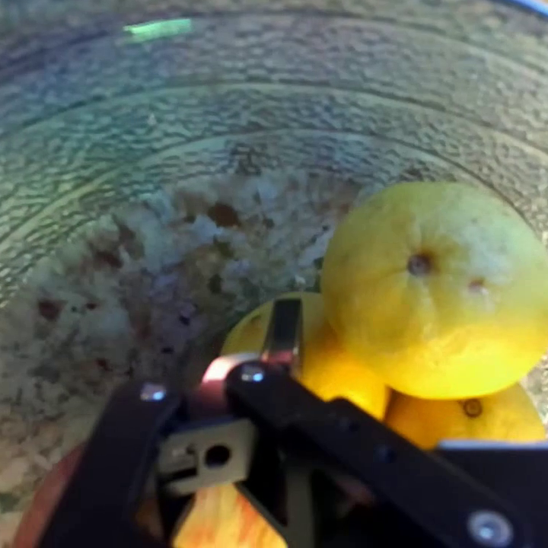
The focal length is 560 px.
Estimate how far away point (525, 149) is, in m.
0.148
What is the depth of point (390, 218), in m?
0.139
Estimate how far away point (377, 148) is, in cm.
16.0
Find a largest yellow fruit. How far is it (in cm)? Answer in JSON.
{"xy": [441, 288], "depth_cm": 13.1}
